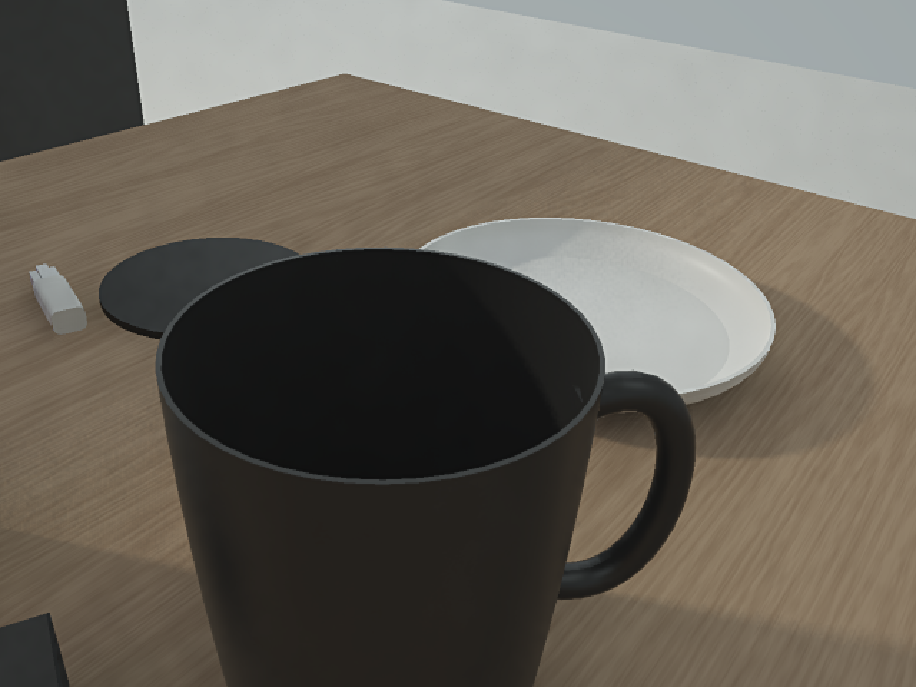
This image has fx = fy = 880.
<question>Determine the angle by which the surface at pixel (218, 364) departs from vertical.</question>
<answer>approximately 2 degrees</answer>
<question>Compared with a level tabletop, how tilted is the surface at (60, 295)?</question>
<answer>approximately 1 degree</answer>
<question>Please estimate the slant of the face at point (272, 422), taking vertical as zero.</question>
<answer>approximately 4 degrees</answer>
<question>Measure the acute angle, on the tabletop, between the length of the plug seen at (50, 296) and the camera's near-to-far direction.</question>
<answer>approximately 36 degrees</answer>
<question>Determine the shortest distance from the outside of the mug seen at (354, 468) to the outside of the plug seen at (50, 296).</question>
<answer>approximately 18.4 cm</answer>
